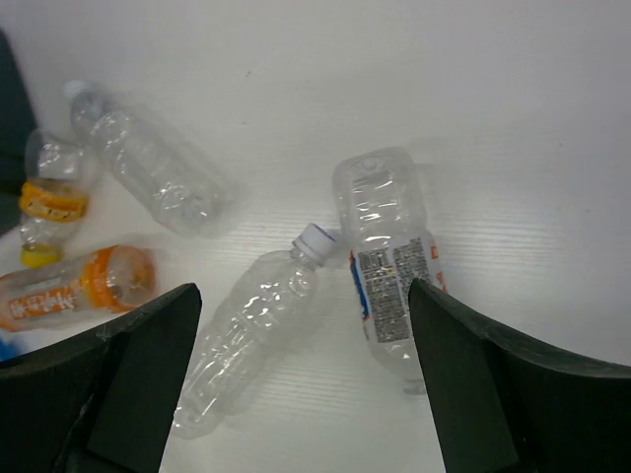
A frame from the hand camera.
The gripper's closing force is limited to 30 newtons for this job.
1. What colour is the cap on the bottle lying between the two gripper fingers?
The cap is white.
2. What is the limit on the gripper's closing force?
The closing force is limited to 30 newtons.
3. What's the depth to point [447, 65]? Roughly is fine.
It's 33 cm away.
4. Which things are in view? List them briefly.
Plastic bottles, gripper fingers, pale surface, dark object at the edge
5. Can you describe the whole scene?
Several plastic bottles lie on their sides on a pale, plain surface, some of them clear and some with orange or printed labels. Two dark gripper fingers reach in from the bottom of the view, and a dark object sits at the left edge.
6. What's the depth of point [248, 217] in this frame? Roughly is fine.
Point [248, 217] sits about 37 cm away.
